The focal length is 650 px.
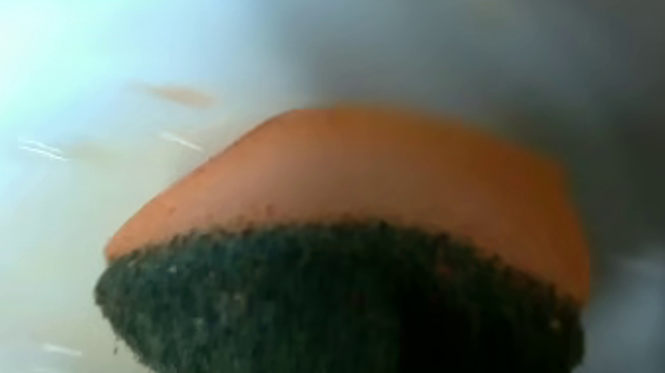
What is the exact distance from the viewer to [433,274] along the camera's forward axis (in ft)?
0.233

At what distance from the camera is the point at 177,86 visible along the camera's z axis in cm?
8.2

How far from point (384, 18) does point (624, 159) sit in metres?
0.043

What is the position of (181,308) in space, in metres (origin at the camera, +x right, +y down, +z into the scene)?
(-0.018, 0.014, 0.076)

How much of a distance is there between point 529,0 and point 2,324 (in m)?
0.084

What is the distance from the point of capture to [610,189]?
98mm

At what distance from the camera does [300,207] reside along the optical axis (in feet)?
0.245

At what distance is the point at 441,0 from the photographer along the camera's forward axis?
0.083 m

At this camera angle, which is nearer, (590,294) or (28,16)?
(28,16)

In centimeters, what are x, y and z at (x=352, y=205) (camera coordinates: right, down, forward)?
(0.2, 0.2, 7.4)

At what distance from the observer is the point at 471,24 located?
0.085m

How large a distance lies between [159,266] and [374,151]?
3.0 cm

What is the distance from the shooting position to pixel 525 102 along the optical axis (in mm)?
91

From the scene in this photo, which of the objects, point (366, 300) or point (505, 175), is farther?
point (505, 175)

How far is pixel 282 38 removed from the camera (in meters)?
0.082

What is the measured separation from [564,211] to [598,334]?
0.023m

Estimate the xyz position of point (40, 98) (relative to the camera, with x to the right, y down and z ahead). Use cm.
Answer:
(-3.6, -1.1, 8.0)

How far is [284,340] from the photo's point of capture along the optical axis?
0.069m

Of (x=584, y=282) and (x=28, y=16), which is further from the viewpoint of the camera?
(x=584, y=282)

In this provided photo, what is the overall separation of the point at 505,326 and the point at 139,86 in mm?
53

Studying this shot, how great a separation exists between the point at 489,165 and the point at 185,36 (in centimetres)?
4.4
